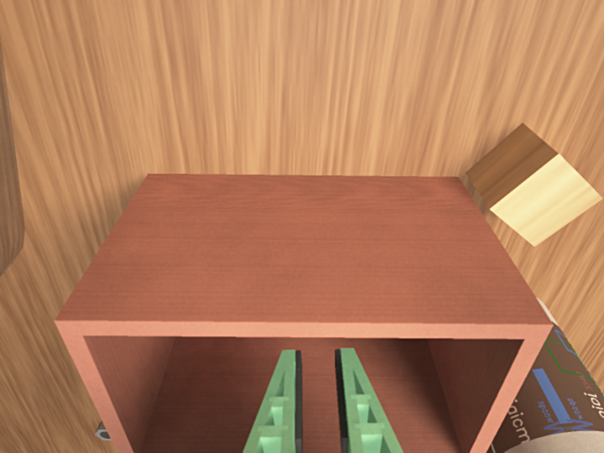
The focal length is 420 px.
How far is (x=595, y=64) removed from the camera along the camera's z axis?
13.7 cm

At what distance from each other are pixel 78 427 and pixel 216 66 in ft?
0.810

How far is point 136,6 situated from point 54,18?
0.026 meters

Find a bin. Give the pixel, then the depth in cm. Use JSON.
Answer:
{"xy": [300, 287], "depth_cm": 10.9}

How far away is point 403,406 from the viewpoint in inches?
6.10

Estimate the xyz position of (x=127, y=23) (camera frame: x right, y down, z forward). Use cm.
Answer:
(-5.4, -6.3, 12.9)

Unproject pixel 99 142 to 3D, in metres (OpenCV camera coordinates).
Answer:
(-0.074, -0.031, 0.152)

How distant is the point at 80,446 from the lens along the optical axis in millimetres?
277

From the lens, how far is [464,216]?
5.44 inches

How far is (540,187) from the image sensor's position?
0.134m

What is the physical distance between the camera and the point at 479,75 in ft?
0.455

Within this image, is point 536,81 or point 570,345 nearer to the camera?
point 536,81

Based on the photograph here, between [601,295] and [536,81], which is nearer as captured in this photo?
[536,81]

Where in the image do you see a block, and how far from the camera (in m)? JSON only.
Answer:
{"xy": [531, 185], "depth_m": 0.134}

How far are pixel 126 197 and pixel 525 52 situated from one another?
15.2 cm

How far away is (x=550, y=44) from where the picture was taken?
0.437 ft

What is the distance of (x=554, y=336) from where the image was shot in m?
0.175

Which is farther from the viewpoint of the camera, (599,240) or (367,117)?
(599,240)

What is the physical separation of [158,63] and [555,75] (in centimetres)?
13.2
